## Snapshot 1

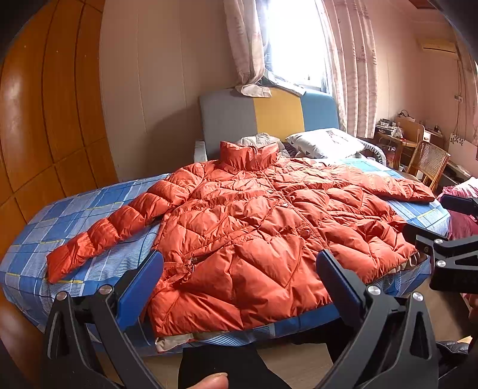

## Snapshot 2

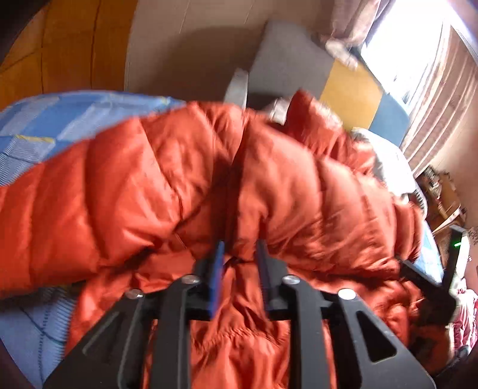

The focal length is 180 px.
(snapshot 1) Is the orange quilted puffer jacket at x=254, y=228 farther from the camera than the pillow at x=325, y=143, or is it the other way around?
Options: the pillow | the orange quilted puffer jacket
the pillow
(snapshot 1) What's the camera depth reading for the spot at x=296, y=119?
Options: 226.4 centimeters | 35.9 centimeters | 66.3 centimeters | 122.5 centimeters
122.5 centimeters
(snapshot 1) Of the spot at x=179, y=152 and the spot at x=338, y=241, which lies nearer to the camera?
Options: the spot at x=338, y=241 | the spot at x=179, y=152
the spot at x=338, y=241
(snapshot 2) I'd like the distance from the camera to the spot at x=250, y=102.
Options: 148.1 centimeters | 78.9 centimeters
78.9 centimeters
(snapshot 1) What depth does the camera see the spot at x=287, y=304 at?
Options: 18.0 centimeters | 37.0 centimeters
18.0 centimeters
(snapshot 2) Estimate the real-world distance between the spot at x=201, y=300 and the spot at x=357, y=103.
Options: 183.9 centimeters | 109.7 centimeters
109.7 centimeters
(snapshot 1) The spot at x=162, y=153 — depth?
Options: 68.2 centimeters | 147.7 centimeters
147.7 centimeters
